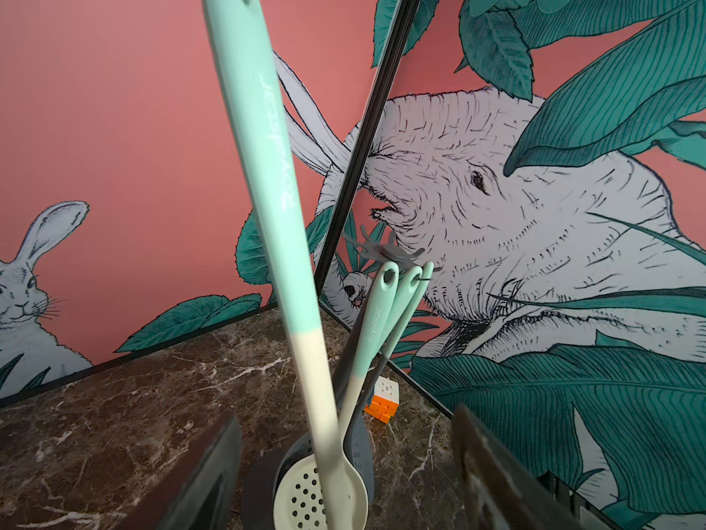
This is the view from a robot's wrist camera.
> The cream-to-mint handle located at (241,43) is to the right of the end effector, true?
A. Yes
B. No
B. No
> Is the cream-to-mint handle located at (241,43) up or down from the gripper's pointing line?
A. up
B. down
A. up
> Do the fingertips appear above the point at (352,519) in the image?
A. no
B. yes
B. yes
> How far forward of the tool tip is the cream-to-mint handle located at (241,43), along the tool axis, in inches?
0.4 inches
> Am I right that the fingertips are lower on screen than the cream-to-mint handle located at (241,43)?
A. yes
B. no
A. yes
